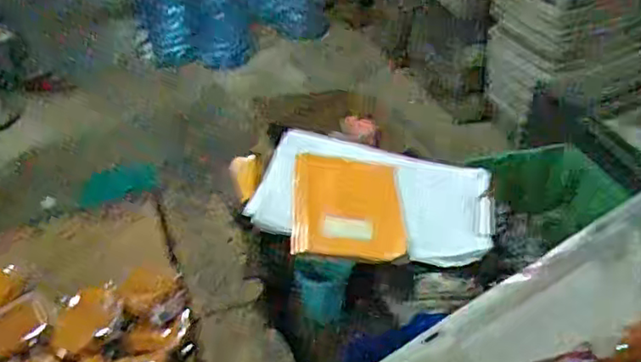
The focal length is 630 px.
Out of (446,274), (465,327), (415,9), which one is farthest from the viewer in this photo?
(415,9)

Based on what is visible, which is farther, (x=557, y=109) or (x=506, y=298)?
(x=557, y=109)

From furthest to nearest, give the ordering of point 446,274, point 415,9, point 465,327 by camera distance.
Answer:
point 415,9 → point 446,274 → point 465,327

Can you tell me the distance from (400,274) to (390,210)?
0.334 ft

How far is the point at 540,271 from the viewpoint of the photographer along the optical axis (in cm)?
48.1

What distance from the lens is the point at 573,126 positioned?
2.055 m

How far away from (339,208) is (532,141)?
1440 millimetres

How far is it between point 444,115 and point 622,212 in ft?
5.997

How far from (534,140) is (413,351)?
5.958 ft

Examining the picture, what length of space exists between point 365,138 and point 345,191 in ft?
1.101

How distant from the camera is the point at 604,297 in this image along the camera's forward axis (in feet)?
1.610

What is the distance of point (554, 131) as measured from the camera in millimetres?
2101

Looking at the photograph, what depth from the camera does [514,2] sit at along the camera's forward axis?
202.6 centimetres

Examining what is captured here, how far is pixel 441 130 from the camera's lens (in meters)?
2.257

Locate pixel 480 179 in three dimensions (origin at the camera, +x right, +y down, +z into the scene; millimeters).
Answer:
(255, -2, 999)

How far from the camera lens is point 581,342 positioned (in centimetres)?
48.0

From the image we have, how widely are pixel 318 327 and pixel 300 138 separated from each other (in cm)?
29.9

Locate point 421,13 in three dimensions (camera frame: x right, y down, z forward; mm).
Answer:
(361, -599, 2233)

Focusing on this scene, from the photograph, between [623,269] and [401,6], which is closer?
[623,269]

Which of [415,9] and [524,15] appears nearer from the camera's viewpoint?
[524,15]

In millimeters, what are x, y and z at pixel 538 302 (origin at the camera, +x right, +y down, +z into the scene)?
(168, 94, 482)

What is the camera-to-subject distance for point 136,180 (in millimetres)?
1027

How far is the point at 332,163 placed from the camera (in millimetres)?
936
